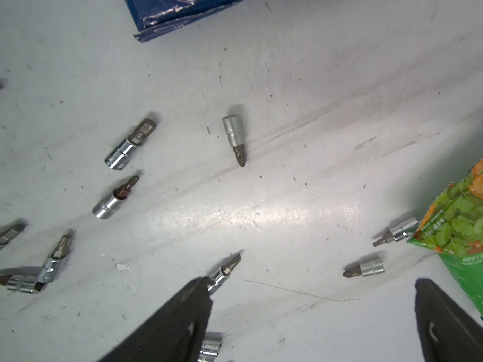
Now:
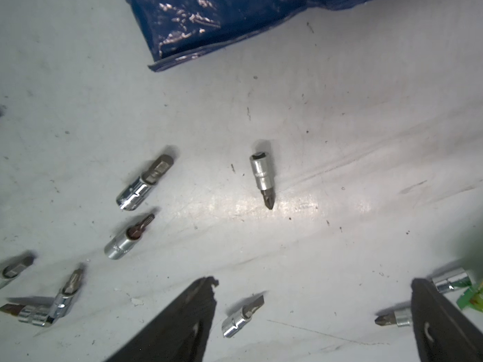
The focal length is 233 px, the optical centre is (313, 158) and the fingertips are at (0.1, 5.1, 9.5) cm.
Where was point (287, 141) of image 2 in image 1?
[255, 105]
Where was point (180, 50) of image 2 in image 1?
[161, 22]
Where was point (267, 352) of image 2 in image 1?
[247, 315]
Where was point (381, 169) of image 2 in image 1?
[336, 128]
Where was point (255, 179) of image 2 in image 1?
[228, 138]
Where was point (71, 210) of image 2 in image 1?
[62, 176]
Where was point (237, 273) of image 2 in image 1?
[215, 233]
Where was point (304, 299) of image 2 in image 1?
[278, 256]
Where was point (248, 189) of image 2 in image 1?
[222, 150]
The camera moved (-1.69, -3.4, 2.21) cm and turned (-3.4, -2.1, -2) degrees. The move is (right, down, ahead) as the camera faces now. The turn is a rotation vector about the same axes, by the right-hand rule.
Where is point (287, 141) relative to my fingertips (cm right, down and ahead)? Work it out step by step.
Same point in image 1: (255, 105)
Lens distortion: small
With the camera's turn undone = (255, 105) rotated by (3.4, 2.1, 2) degrees = (265, 89)
Shift in y = 89 - 141 = -52 px
Pixels from centre = 89 - 158 = -69 px
Depth = (focal length · move down - pixels from centre · move ahead) / shift = (233 · (-3.4) - (-69) · 2.21) / (-52) = (-792.2 - (-152.49)) / (-52) = -639.71 / (-52) = 12.3 cm
Right of the camera = (x - centre x) · depth / focal length = (287 - 313) · 12.3 / 233 = -1.4 cm
Down from the camera = (y - centre y) · depth / focal length = (141 - 158) · 12.3 / 233 = -0.9 cm
Offset = (right, down, depth) - fingertips = (-1.4, -0.9, 12.3) - (0.1, 5.1, 9.5) = (-1.5, -6.0, 2.8) cm
Between the fingers? no
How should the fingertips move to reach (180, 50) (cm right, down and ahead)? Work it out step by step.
Same point in image 1: (161, 22)
Lens distortion: small, but non-square pixels can throw off triangulation
Estimated depth ≈ 10.3 cm
Right of the camera ≈ -5.9 cm
Down from the camera ≈ -4.5 cm
Offset = (right, down, depth) - fingertips = (-5.9, -4.5, 10.3) - (0.1, 5.1, 9.5) = (-6.0, -9.6, 0.8) cm
Between the fingers? no
